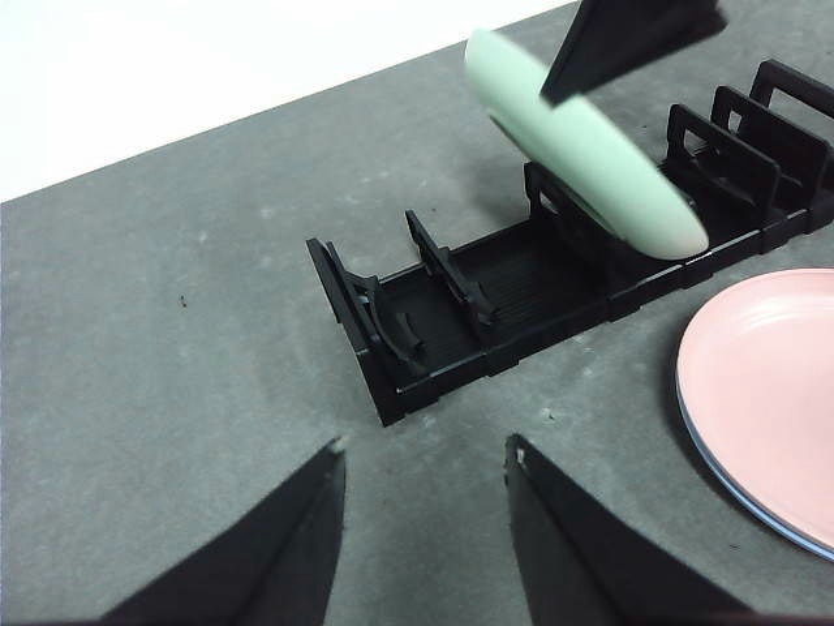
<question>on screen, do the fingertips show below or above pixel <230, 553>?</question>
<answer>above</answer>
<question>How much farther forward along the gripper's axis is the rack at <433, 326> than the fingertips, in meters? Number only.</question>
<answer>0.304</answer>
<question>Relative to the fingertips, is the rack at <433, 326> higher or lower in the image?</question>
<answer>higher</answer>
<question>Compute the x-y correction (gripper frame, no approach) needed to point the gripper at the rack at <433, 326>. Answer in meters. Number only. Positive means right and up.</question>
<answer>0.004, -0.092</answer>
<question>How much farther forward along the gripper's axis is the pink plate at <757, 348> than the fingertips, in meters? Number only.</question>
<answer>0.247</answer>
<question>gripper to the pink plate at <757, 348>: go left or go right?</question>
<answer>right</answer>
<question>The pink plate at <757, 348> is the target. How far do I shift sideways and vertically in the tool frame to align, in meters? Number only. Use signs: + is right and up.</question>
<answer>0.212, -0.085</answer>
